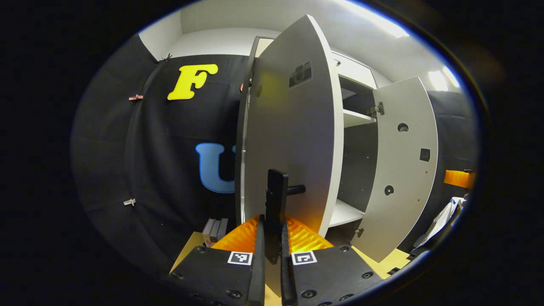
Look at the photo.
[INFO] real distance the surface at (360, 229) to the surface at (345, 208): 14.4 cm
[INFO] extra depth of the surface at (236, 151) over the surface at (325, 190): 20.4 cm
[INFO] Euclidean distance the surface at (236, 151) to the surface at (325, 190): 24.6 cm
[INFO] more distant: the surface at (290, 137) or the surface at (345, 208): The surface at (345, 208)
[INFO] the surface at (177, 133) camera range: 60.8 cm
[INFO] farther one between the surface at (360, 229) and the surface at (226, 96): The surface at (226, 96)
